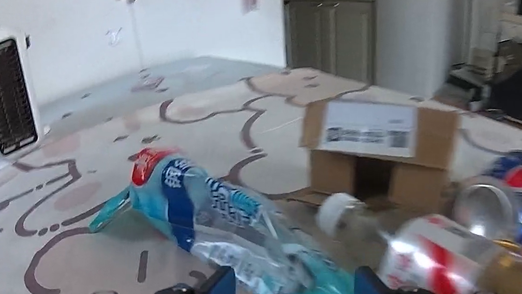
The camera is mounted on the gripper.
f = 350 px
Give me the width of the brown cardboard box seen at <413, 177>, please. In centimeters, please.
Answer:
It's about 12.0 centimeters across.
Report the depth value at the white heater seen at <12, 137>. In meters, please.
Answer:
The camera is 0.412 meters from the white heater seen at <12, 137>.
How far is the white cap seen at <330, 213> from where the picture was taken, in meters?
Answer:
0.241 meters or so.
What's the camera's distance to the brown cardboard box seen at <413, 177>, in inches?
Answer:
The camera is 10.4 inches from the brown cardboard box seen at <413, 177>.
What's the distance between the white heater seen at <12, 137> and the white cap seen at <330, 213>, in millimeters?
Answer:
About 513 millimeters apart.
